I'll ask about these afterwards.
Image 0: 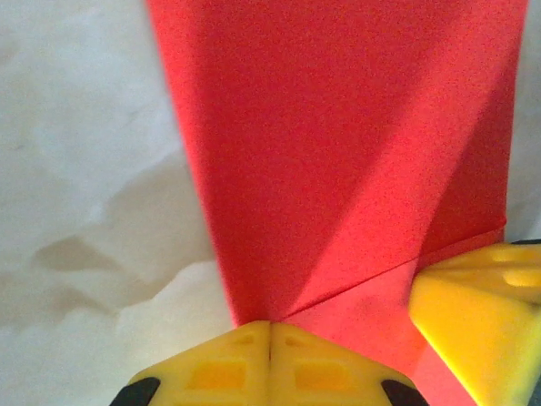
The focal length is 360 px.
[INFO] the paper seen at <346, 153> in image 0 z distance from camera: 89 mm
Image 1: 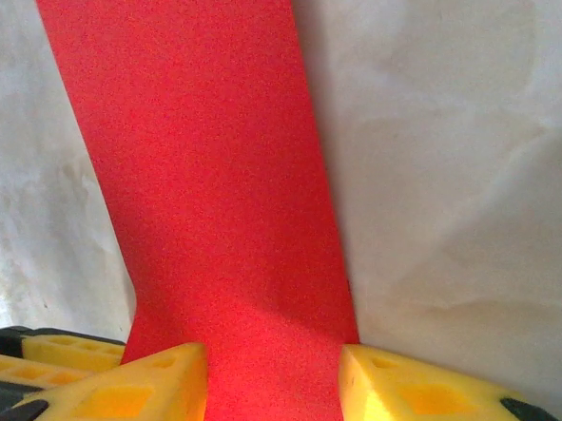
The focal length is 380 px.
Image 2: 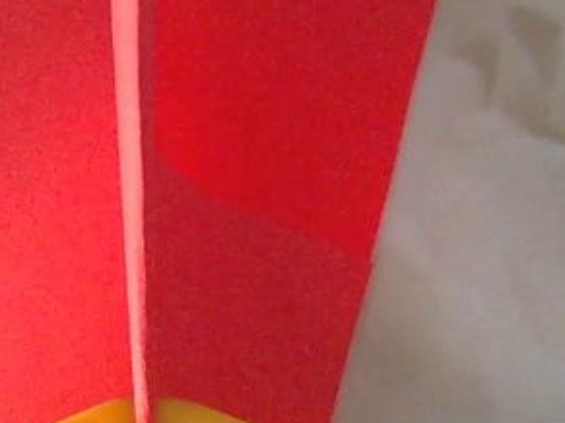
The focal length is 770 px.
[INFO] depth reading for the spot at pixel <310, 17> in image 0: 77 mm
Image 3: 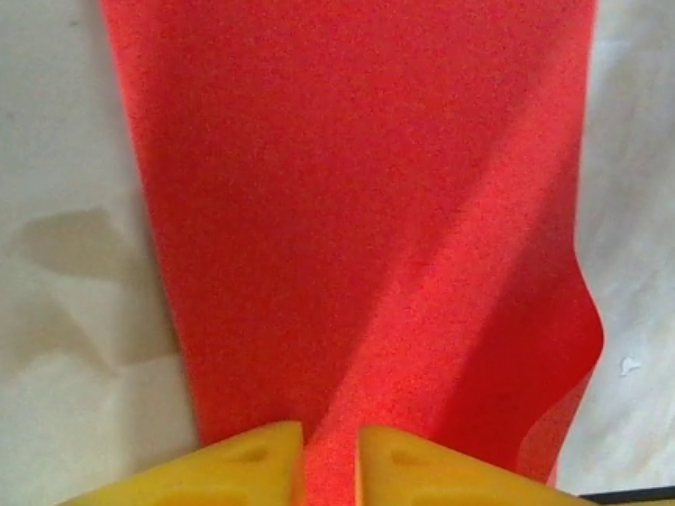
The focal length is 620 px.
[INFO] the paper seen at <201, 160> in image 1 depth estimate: 105 mm
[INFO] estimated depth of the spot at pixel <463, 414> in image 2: 120 mm
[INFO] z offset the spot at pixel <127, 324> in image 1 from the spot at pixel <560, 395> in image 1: 98 mm
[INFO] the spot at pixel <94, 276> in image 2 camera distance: 127 mm
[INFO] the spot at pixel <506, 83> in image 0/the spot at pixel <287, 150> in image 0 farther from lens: the spot at pixel <506, 83> in image 0
